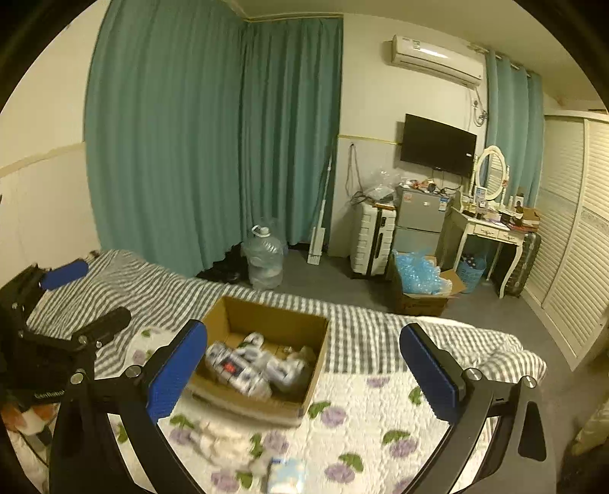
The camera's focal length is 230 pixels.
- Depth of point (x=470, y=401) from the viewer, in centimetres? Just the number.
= 5.1
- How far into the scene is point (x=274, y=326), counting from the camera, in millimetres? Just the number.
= 443
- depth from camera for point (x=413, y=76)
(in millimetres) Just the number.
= 1424
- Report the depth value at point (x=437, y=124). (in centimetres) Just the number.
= 151.8
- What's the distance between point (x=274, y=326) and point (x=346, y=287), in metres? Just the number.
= 1.447
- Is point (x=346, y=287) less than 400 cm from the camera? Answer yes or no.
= yes
